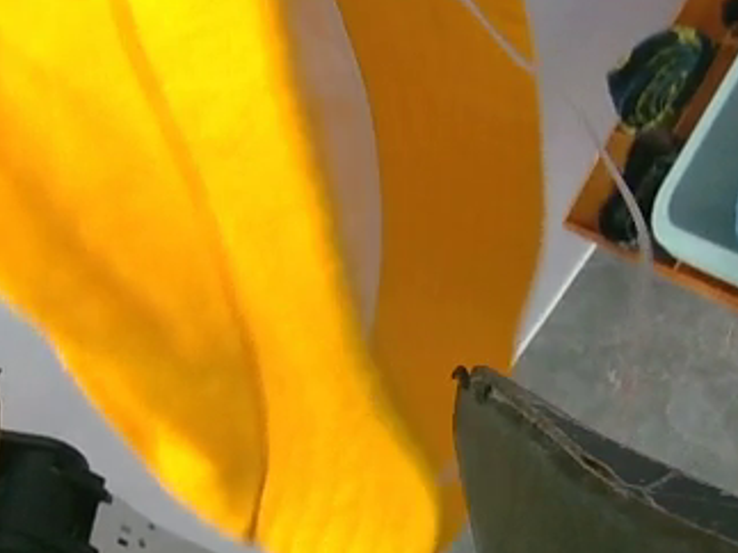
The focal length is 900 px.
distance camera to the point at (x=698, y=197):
50.7 cm
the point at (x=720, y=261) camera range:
45.2 cm
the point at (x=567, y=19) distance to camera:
80.0 cm
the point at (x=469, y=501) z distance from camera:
14.1 cm
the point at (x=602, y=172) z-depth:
78.2 cm
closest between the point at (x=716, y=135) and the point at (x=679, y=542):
The point at (x=679, y=542)
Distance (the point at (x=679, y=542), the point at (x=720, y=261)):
39.8 cm
